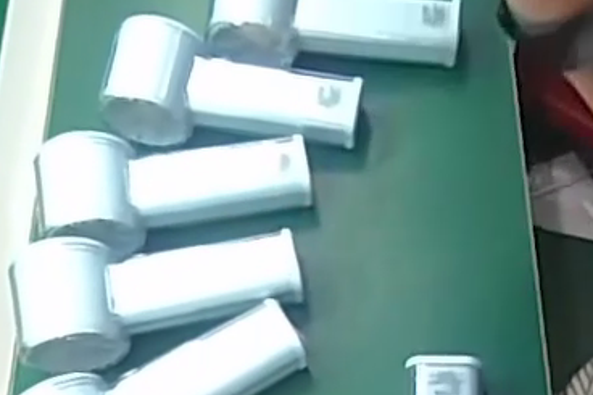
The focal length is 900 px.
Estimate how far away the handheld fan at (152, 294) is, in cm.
49.4
